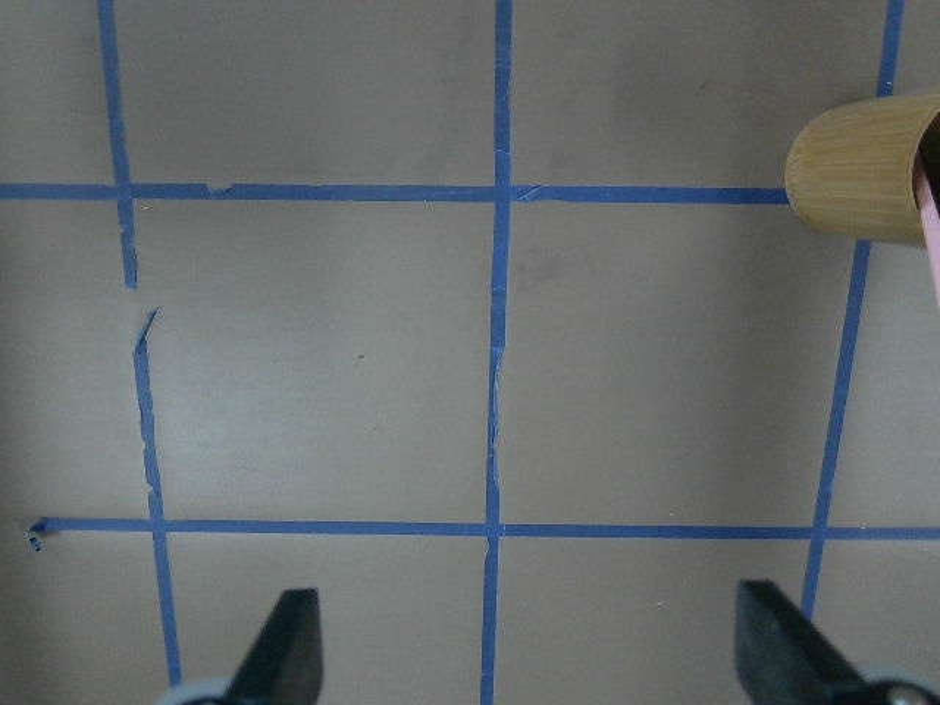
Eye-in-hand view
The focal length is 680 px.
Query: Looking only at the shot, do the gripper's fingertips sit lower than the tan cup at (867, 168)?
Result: yes
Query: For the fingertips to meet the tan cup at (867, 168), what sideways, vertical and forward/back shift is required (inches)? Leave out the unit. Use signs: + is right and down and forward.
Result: 7.4, -5.1, 7.9
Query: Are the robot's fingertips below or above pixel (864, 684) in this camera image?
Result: above
